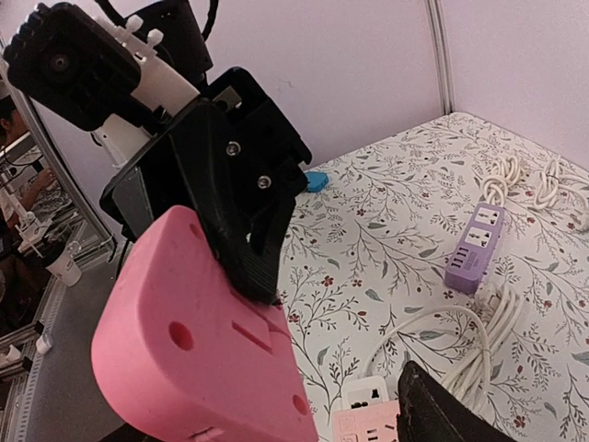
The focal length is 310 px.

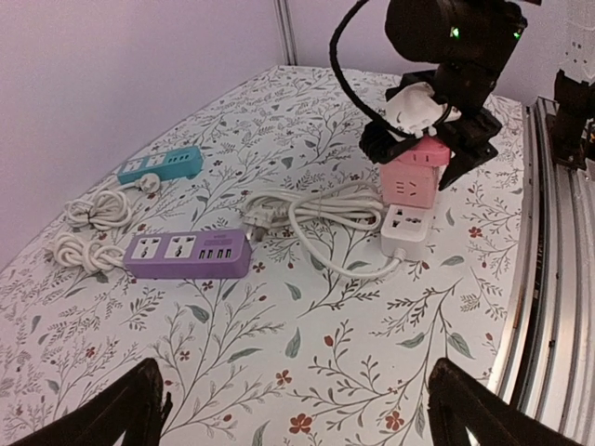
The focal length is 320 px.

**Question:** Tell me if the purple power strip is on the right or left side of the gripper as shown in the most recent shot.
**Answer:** left

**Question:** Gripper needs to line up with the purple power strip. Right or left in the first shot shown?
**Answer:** right

